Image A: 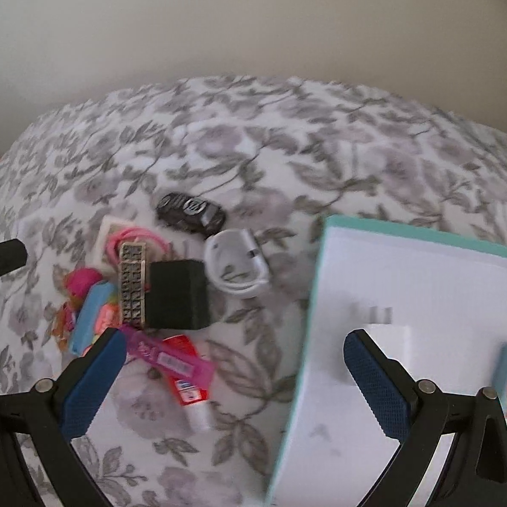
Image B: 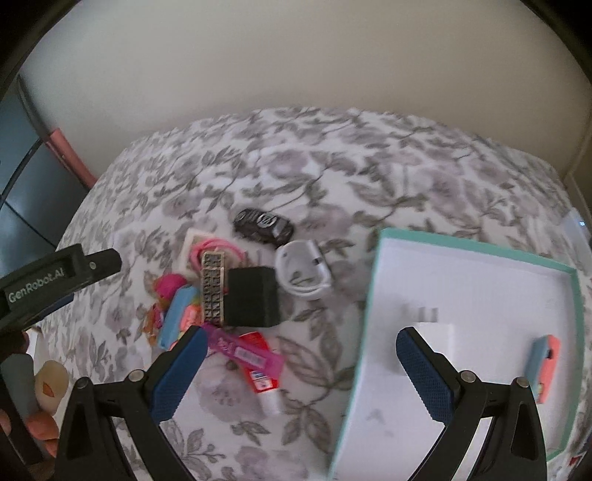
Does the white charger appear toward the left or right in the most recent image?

right

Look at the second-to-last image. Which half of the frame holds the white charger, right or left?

right

